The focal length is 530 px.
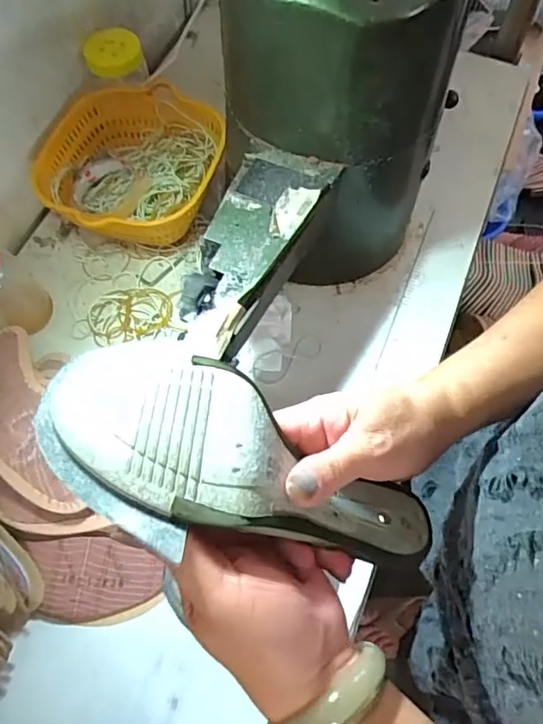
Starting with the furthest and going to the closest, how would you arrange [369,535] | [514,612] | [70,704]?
[70,704]
[369,535]
[514,612]

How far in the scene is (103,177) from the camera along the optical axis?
2.090 feet

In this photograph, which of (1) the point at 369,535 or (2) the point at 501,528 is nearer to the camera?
(2) the point at 501,528

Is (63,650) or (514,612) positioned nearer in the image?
(514,612)

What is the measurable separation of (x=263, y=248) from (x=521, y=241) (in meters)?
1.262

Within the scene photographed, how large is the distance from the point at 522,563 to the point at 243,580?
0.129m

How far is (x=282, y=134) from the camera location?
0.468 m

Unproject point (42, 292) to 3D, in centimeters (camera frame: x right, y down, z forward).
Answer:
(-26.7, -8.1, 61.8)

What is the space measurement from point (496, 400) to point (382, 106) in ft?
0.846

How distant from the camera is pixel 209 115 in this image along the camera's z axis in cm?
66.1

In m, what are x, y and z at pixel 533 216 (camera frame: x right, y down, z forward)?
(0.770, -0.429, 1.552)

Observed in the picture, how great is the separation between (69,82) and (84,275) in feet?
0.815

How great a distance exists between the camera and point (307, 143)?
46.3 centimetres

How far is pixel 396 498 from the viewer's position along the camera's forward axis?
0.327 meters

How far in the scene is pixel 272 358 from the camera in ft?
1.937

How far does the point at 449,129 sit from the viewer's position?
0.776 metres

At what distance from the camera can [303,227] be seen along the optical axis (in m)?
0.449

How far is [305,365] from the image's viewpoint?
0.589 metres

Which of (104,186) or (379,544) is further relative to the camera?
(104,186)

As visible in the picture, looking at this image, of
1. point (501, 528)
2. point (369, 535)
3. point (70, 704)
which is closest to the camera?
point (501, 528)

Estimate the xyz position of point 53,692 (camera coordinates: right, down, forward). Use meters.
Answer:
(-0.185, 0.281, 0.449)

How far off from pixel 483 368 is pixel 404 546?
0.116 metres

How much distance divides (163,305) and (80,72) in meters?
0.317
